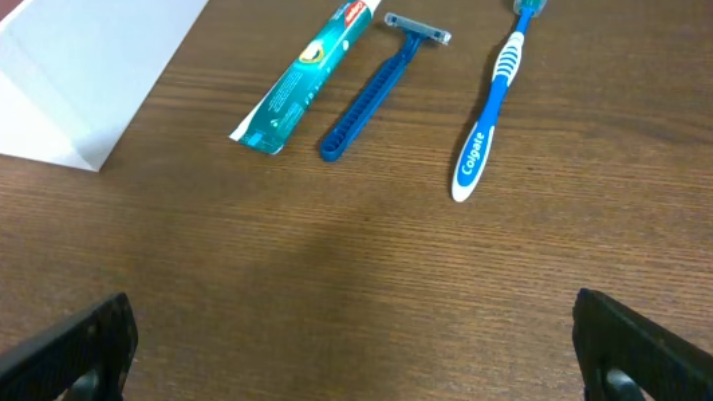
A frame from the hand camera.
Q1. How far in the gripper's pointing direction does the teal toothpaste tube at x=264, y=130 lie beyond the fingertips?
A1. Looks like 6.3 in.

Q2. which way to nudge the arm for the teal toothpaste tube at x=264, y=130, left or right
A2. The teal toothpaste tube at x=264, y=130? left.

